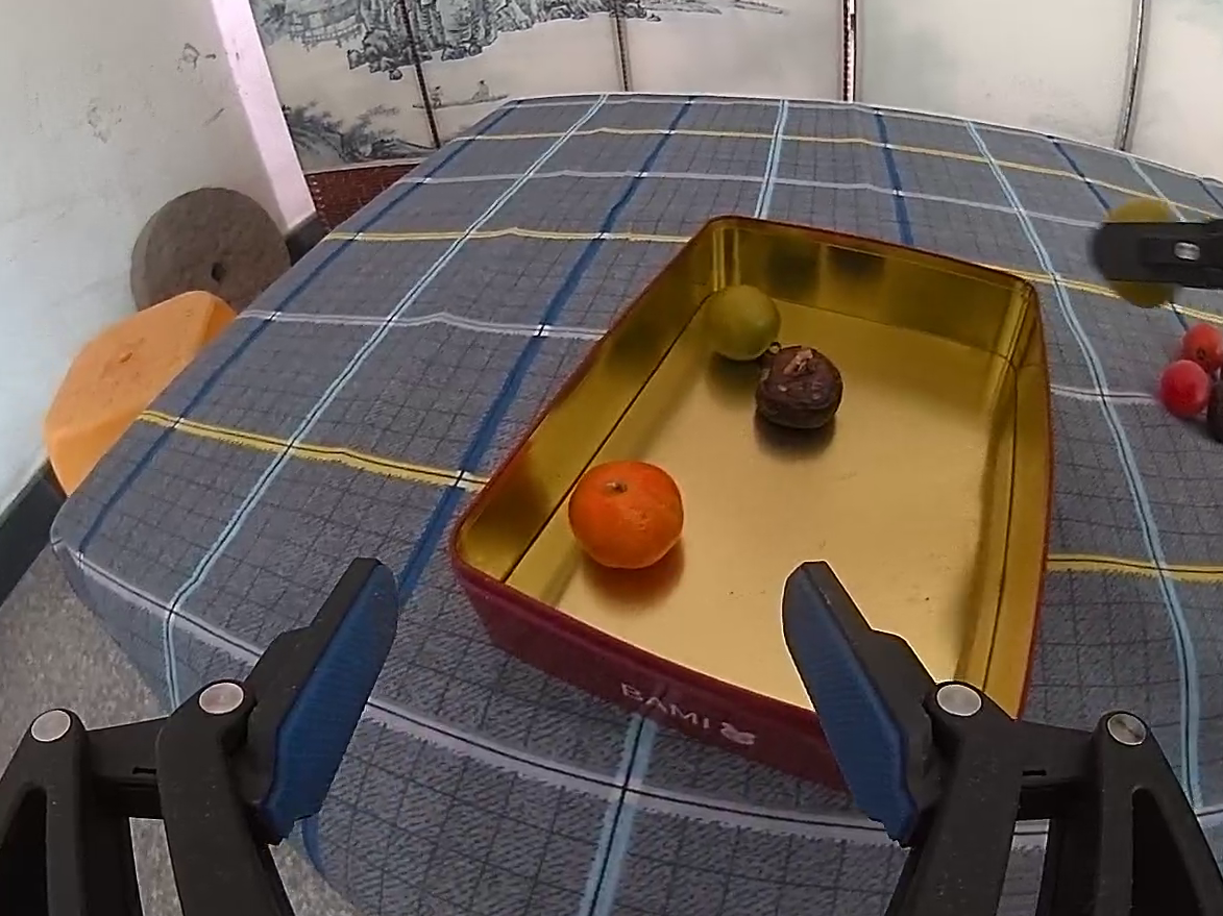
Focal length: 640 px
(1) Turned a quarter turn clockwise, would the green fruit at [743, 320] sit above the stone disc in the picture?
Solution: No.
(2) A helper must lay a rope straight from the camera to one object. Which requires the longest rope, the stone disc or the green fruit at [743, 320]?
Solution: The stone disc.
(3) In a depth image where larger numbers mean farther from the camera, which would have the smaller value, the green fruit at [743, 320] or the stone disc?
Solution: The green fruit.
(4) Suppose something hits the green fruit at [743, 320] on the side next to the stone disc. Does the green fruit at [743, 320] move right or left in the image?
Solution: Right.
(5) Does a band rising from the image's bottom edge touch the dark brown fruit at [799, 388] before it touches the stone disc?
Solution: Yes.
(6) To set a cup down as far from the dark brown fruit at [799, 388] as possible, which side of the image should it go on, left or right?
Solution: Left.
